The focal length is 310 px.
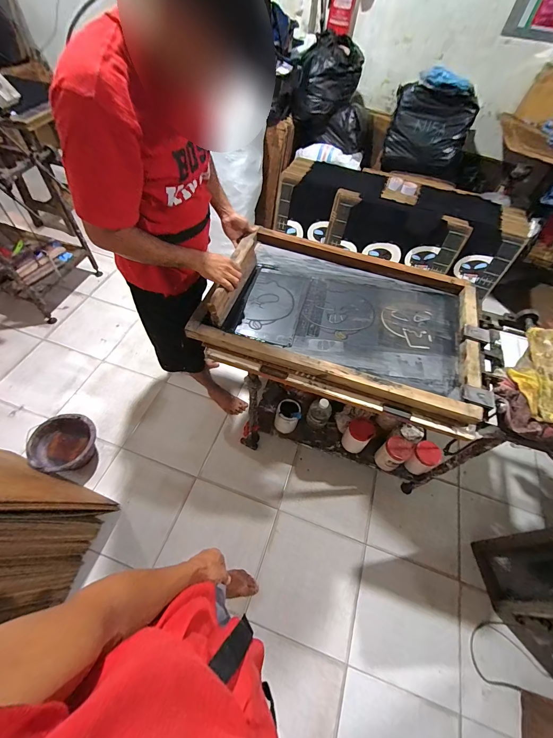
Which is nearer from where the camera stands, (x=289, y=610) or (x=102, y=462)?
(x=289, y=610)

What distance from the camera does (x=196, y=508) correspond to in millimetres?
1352

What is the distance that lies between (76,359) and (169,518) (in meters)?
1.060

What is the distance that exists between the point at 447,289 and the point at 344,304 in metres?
0.394

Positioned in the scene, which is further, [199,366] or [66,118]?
[199,366]

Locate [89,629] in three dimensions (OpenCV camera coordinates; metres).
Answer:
(-0.172, 0.240, 0.281)

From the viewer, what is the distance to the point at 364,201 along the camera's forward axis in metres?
1.923

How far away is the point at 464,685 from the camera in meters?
1.102

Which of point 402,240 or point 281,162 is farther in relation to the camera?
point 281,162

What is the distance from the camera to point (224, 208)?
3.612 feet

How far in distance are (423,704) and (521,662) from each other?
429 mm

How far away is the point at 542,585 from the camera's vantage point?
110.9 cm

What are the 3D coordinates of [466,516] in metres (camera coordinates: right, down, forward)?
(0.888, 0.689, 1.428)

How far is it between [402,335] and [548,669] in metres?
1.394

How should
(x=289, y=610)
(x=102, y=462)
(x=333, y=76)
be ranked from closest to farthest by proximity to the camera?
(x=289, y=610)
(x=102, y=462)
(x=333, y=76)

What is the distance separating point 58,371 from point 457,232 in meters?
2.474

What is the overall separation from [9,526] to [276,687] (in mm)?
1030

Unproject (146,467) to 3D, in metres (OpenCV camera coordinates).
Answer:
(-0.614, 0.466, 1.444)

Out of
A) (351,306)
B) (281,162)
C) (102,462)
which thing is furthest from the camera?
(281,162)

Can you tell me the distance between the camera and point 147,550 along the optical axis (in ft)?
4.073

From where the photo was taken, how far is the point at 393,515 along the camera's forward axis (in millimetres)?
1415

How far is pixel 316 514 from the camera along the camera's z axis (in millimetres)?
1364

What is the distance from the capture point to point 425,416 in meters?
0.851
